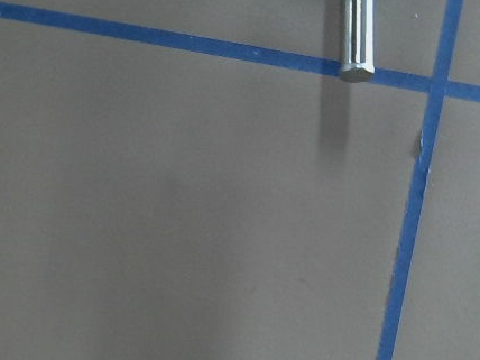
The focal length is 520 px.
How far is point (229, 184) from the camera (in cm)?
34.1
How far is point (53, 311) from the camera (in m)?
0.348
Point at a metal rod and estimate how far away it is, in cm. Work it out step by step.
Location: (357, 48)
Edge pixels: (343, 28), (372, 28)
Size in the image = 372 - 343 = 29 px
Actual size ≈ 1.6 cm
Depth = focal length * actual size / size in the image = 520 * 1.6 / 29 = 28.7 cm
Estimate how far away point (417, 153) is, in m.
0.336
